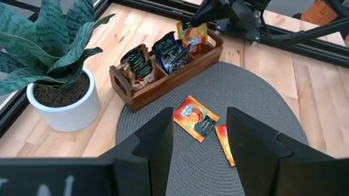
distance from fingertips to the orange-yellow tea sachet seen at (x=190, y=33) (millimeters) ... 358
